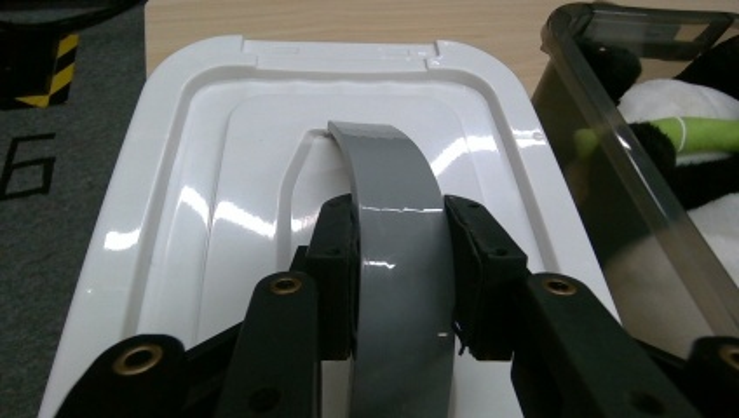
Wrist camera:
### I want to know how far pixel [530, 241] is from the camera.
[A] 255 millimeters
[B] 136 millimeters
B

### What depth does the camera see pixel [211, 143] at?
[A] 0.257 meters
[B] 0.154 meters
B

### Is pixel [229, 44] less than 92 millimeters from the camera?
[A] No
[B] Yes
A

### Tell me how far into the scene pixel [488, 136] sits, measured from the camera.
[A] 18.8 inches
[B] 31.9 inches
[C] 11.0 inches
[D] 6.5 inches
D

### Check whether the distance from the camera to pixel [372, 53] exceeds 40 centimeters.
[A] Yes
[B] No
B

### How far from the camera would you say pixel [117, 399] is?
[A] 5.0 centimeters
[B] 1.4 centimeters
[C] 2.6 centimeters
A

